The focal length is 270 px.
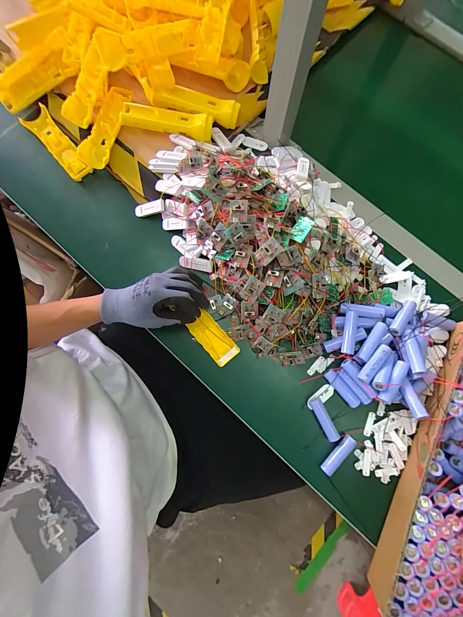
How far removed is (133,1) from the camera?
1.486 feet

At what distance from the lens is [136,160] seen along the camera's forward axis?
0.49 metres

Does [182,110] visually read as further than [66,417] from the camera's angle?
Yes

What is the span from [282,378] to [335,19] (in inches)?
27.75

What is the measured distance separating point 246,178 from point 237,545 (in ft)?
4.16

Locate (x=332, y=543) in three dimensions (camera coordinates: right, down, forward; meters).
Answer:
(0.399, 0.926, 1.062)

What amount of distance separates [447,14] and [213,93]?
557 millimetres

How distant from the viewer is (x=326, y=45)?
0.53 m

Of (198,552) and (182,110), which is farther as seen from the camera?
(198,552)

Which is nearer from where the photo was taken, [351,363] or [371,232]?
[351,363]

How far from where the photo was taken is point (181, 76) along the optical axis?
1.659 feet

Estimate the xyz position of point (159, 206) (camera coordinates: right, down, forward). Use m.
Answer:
(-0.123, -0.176, 0.462)

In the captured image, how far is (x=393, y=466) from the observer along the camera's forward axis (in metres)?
0.41

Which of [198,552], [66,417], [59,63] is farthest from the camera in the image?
[198,552]

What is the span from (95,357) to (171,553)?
37.33 inches

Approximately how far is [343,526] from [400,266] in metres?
1.13

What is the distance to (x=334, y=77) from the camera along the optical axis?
2.091 ft

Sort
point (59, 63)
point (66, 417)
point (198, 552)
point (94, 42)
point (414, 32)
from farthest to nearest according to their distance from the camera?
point (198, 552)
point (414, 32)
point (59, 63)
point (94, 42)
point (66, 417)

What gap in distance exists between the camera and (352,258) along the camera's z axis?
1.441 feet

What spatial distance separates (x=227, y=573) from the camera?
3.313 ft

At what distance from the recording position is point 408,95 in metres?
0.75

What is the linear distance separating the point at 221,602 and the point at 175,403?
35.73 inches

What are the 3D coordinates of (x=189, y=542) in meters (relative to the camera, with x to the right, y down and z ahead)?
(-0.158, 0.886, 1.017)
